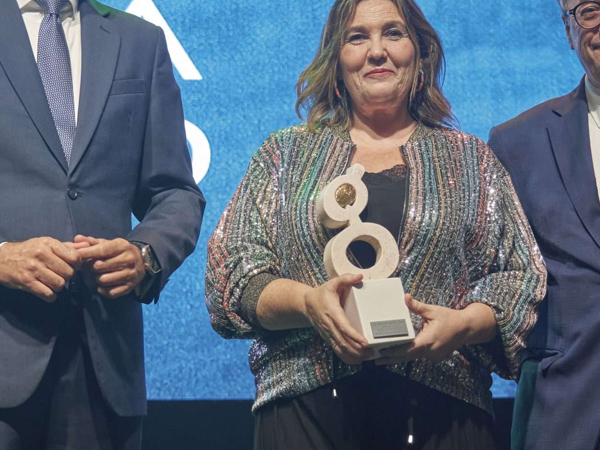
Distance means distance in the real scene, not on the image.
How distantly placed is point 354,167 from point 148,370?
1.55 meters

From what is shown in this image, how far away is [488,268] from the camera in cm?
214

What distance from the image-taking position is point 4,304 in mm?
1971

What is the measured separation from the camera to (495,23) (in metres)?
3.44

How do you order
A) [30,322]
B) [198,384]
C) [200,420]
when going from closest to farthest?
[30,322], [198,384], [200,420]

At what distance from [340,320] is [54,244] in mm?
473

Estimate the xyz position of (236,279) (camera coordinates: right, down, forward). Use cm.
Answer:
(-11, 9, 206)

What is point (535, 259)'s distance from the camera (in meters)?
2.12

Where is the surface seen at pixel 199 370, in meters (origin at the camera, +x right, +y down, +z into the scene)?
(-0.29, 0.42, 3.39)

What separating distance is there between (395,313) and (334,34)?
0.69 metres

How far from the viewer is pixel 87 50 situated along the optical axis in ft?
7.07

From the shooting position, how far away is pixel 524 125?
2496mm

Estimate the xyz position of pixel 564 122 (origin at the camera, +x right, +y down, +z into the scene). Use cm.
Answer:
(55, -21, 245)

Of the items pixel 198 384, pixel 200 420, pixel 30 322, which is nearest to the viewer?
pixel 30 322

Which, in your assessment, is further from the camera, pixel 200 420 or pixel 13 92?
pixel 200 420

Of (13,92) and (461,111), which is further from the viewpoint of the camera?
(461,111)

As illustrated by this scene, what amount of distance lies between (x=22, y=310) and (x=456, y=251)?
2.47ft

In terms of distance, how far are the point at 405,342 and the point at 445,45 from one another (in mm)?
1740

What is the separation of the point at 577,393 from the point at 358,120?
67 cm

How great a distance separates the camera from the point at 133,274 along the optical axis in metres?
1.97

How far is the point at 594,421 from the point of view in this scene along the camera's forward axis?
2193 millimetres

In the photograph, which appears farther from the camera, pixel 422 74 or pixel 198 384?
pixel 198 384

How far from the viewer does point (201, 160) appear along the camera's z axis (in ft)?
11.3
